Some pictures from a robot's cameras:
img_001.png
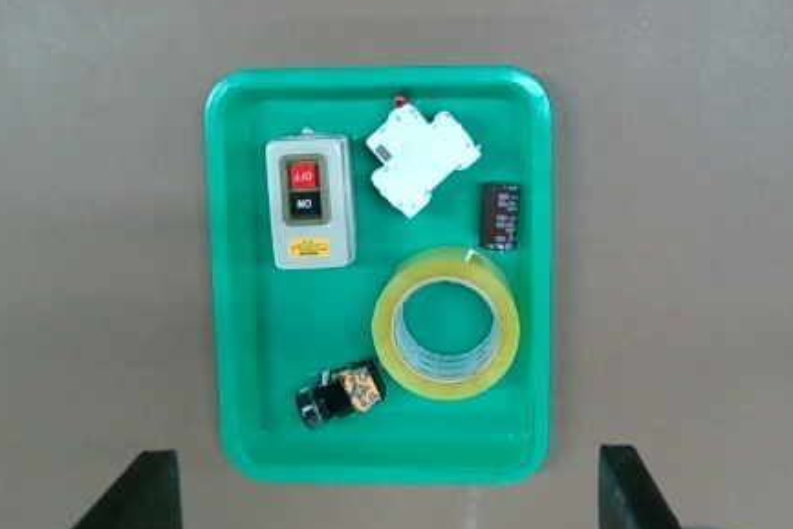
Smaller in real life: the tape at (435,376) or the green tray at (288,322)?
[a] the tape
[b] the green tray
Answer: a
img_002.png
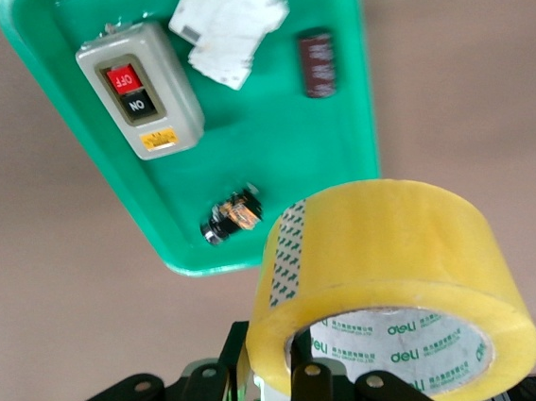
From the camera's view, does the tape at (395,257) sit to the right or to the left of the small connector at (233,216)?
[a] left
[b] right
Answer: b
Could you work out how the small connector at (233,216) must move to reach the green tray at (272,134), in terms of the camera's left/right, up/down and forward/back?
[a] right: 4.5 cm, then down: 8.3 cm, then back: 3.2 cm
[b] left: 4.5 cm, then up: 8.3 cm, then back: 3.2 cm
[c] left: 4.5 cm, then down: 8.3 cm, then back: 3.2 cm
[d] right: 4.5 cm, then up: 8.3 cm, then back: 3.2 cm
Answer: d
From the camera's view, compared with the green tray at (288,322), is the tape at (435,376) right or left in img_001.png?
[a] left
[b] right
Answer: b
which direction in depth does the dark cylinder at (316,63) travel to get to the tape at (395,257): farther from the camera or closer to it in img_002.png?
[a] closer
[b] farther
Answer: a
